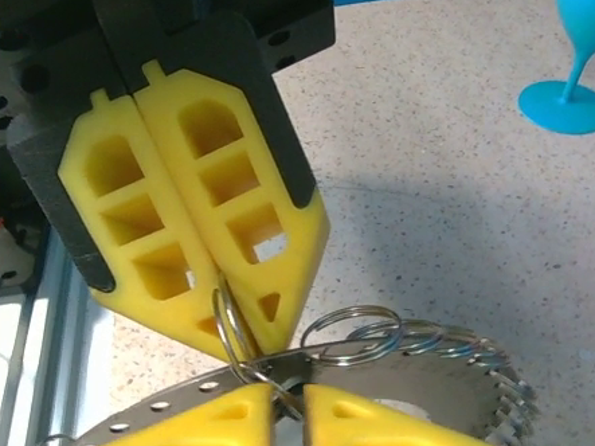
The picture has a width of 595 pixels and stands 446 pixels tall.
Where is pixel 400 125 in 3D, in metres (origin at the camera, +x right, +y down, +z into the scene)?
(0.090, -0.085, 0.459)

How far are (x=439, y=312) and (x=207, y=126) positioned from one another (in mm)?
261

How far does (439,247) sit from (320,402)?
0.30 metres

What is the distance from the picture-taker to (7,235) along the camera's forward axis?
385 millimetres

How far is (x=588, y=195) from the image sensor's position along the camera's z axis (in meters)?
0.39

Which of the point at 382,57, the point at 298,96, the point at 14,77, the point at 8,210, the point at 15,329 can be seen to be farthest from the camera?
the point at 382,57

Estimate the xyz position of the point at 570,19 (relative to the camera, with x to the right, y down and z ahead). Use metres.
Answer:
(0.202, -0.151, 0.390)

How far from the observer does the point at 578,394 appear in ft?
0.97

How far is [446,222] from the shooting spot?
384mm

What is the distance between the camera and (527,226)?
0.38 m

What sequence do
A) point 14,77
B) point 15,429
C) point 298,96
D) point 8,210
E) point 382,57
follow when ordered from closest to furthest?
point 14,77
point 15,429
point 8,210
point 298,96
point 382,57

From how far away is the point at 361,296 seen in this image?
0.35 metres

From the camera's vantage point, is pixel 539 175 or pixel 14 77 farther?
pixel 539 175

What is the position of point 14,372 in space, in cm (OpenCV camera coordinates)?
(-17.7, 9.3, 32.2)

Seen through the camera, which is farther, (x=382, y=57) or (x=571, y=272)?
(x=382, y=57)

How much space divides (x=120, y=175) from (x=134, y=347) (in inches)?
9.50

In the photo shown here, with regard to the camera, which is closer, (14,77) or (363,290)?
(14,77)

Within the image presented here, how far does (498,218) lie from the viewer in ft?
1.26

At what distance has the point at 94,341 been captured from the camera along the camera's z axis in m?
0.34

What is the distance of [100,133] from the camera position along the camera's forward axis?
0.10 m

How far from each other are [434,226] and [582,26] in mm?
183

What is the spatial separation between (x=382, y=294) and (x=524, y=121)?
0.729 feet
